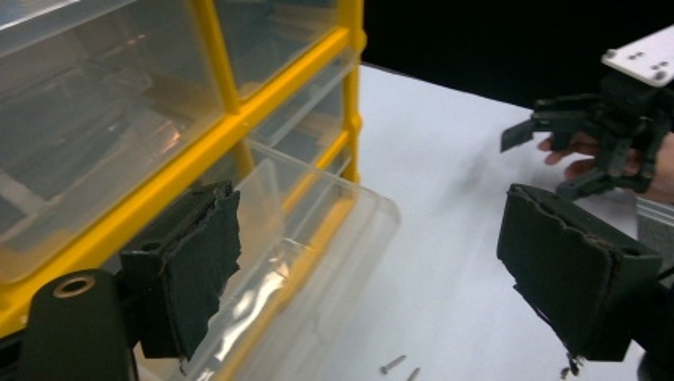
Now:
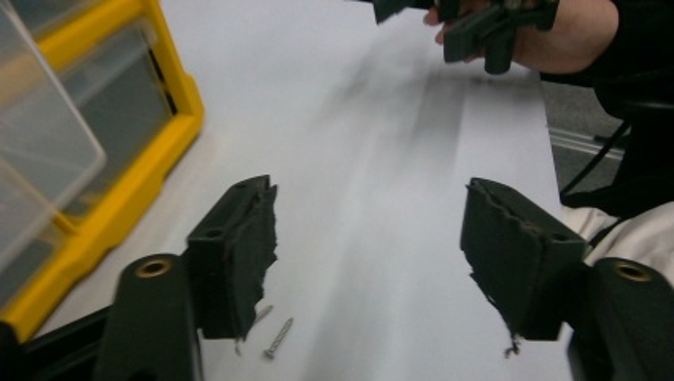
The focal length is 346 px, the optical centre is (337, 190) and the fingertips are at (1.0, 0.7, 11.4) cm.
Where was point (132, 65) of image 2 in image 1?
[326, 174]
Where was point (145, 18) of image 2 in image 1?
[348, 146]
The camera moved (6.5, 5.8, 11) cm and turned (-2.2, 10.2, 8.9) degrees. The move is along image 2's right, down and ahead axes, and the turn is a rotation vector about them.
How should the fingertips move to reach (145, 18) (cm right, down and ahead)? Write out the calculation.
Match in image 1: (348, 146)
Lens distortion: small
With the camera's turn undone = (348, 146) rotated by (2.2, -10.2, -8.9) degrees = (278, 135)
Shift in x = 278 − 145 = 133 px
Pixels from centre = 278 − 337 = -59 px
Depth = (focal length × move right − pixels from centre × move ahead) / shift = (346 × 6.5 − (-59) × 11) / 133 = (2249 − (-649)) / 133 = 2898 / 133 = 21.8 cm
Right of the camera ≈ -12.2 cm
Down from the camera ≈ -11.0 cm
From the fingertips = (right, down, depth) − fingertips = (-12.2, -11.0, 21.8) − (1.0, 0.7, 11.4) = (-13.2, -11.7, 10.4) cm
If I closed now, would that point be between the fingertips? no
